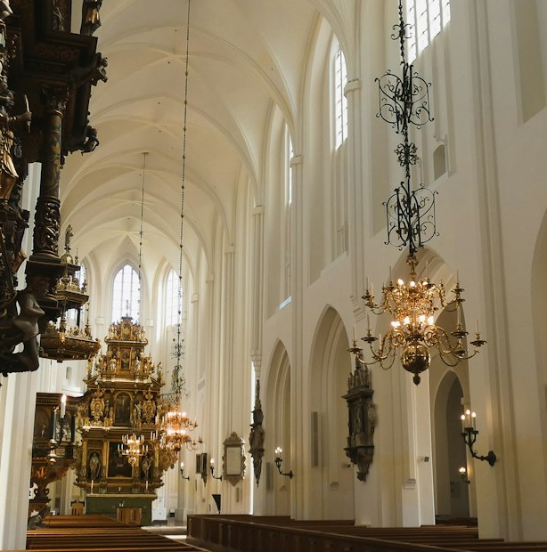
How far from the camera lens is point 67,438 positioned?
41.9ft

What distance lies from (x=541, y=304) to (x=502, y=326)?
0.71m

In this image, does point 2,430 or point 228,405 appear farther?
point 228,405

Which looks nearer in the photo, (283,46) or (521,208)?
(521,208)

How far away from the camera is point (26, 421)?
9.50 meters

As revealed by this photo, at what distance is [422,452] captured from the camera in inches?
534

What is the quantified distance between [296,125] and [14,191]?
54.0ft

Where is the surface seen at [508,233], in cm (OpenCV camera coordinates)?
(324, -58, 1062)

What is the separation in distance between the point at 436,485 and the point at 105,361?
1296 centimetres

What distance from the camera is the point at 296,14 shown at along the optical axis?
1892cm

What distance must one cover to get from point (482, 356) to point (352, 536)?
122 inches

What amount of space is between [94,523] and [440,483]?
10.4 meters

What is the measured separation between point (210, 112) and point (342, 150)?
754 centimetres

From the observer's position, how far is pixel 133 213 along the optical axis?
3289 centimetres

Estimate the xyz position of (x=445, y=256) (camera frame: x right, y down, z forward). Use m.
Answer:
(2.69, -0.29, 12.02)

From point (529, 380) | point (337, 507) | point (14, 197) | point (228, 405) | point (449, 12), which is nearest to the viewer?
point (14, 197)

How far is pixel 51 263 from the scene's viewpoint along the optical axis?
370cm

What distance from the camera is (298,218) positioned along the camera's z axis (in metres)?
19.6

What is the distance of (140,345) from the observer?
28.8 meters

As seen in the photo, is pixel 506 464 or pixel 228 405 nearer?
pixel 506 464

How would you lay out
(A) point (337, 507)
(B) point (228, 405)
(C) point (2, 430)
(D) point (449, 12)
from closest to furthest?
(C) point (2, 430)
(D) point (449, 12)
(A) point (337, 507)
(B) point (228, 405)

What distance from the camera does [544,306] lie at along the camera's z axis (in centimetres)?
999

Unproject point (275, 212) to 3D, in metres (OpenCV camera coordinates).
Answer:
(0.07, -1.83, 22.51)
